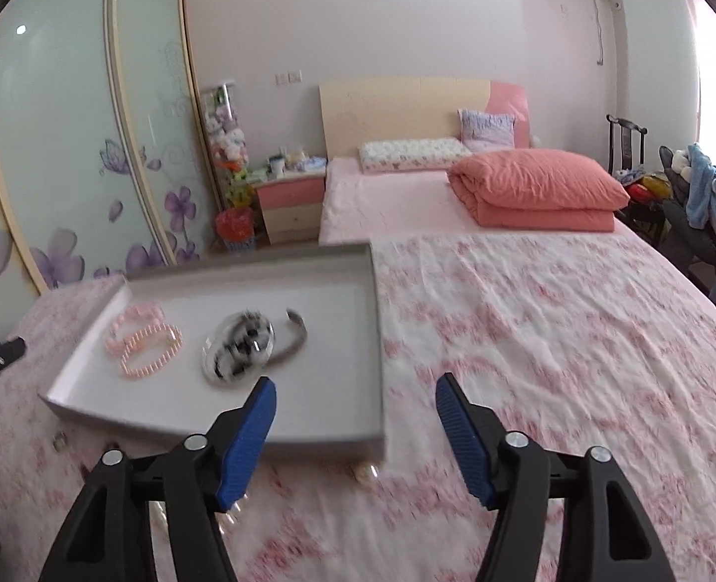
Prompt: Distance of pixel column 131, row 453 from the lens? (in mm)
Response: roughly 157 mm

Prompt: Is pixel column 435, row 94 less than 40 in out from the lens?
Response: no

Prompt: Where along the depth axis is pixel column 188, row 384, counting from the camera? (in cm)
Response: roughly 21.1 cm

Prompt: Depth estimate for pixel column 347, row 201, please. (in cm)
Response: roughly 132.9 cm

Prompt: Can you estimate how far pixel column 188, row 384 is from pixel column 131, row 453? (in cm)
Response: roughly 7.7 cm

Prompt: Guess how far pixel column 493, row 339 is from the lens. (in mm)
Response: roughly 223 mm

